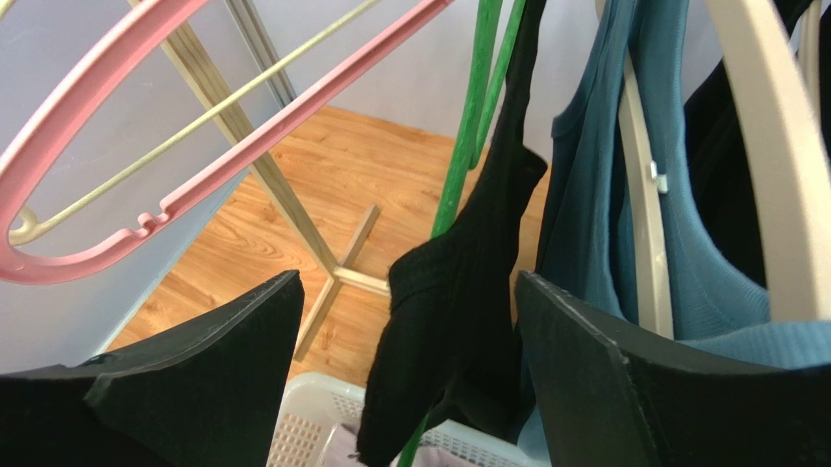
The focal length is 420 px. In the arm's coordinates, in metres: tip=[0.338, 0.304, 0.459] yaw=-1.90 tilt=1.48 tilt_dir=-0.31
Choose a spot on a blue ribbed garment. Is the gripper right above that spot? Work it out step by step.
Blue ribbed garment: pixel (771, 341)
Where the gripper would land: (459, 431)
Gap right in the picture ~ 0.082 m
Gap up in the picture ~ -0.040 m (measured parallel to the ground, though from here the point appears above the landing spot)
Picture right, in the arm's axes = (cos(yaw), sin(yaw)) = (cos(-1.90), sin(-1.90)) = (-0.323, -0.946)
Picture up, in the arm's axes = (-sin(yaw), cos(yaw)) = (0.946, -0.323)
Move = gap right * picture right + gap up * picture up = 0.082 * (-0.323, -0.946) + (-0.040) * (0.946, -0.323) = (-0.064, -0.065) m
Goal = tip + move = (0.338, 0.304) + (-0.064, -0.065) = (0.274, 0.239) m
Length of the move = sqrt((-0.064)**2 + (-0.065)**2) = 0.091 m
Lined up (within 0.02 m)? 0.091 >= 0.02, so no
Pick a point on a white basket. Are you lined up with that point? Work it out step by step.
White basket: pixel (321, 404)
Where the gripper would land: (459, 431)
Gap right in the picture ~ -0.163 m
Gap up in the picture ~ 0.039 m
Picture right, in the arm's axes = (cos(yaw), sin(yaw)) = (cos(-1.90), sin(-1.90)) = (-0.323, -0.946)
Picture up, in the arm's axes = (-sin(yaw), cos(yaw)) = (0.946, -0.323)
Move = gap right * picture right + gap up * picture up = -0.163 * (-0.323, -0.946) + 0.039 * (0.946, -0.323) = (0.090, 0.142) m
Goal = tip + move = (0.338, 0.304) + (0.090, 0.142) = (0.428, 0.446) m
Length of the move = sqrt(0.090**2 + 0.142**2) = 0.168 m
Lined up (within 0.02 m)? 0.168 >= 0.02, so no
